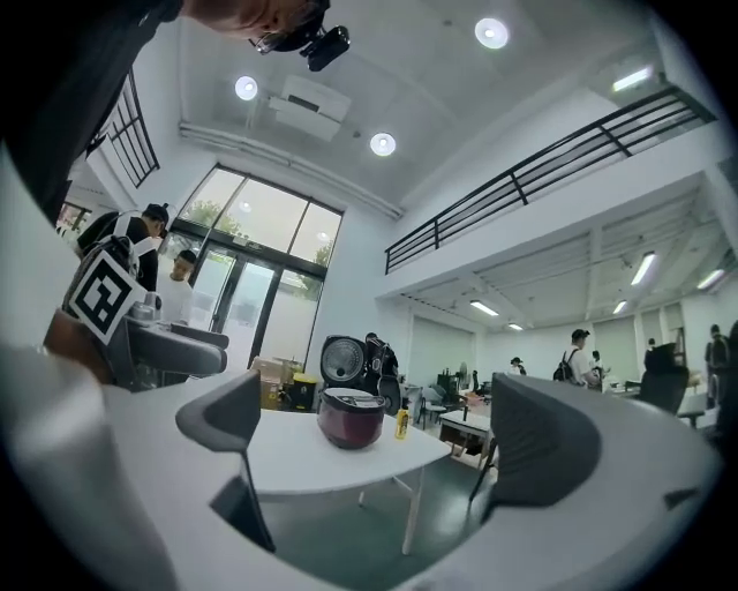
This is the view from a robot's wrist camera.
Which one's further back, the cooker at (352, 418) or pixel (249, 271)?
Pixel (249, 271) sits farther back.
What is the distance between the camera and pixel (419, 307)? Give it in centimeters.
Pixel (419, 307) sits about 452.0cm away.
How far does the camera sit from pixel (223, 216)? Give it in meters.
It's 2.836m away.
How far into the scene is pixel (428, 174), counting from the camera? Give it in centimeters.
That's 338.0cm.
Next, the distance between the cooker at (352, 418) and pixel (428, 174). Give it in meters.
I get 4.406m.
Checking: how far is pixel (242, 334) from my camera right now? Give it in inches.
Looks like 105.9in.
